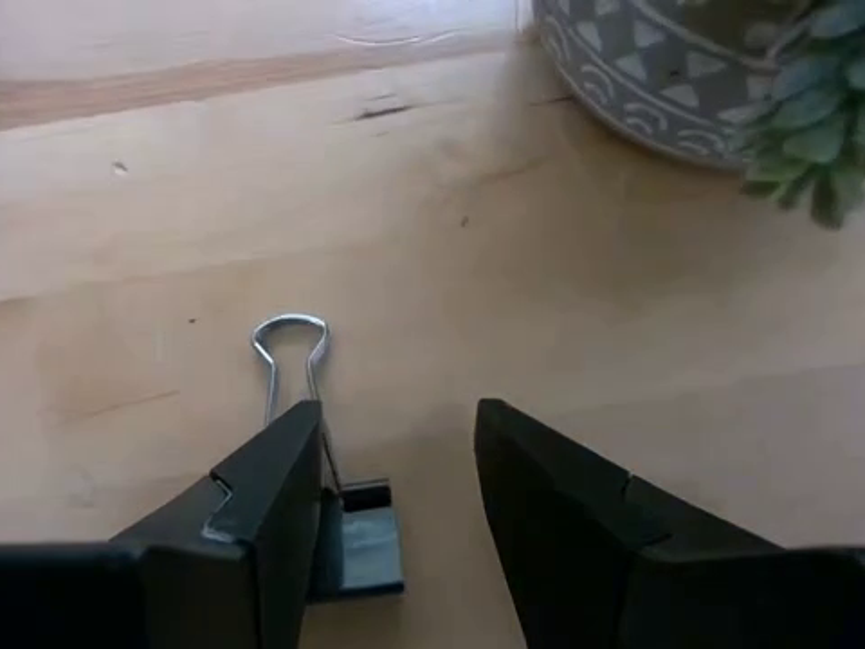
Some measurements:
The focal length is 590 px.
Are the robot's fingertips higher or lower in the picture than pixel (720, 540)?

In the picture, the robot's fingertips appear higher than pixel (720, 540).

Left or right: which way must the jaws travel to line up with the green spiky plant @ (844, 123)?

The green spiky plant @ (844, 123) is positioned to the gripper's right.

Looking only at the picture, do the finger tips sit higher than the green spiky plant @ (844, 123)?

No.

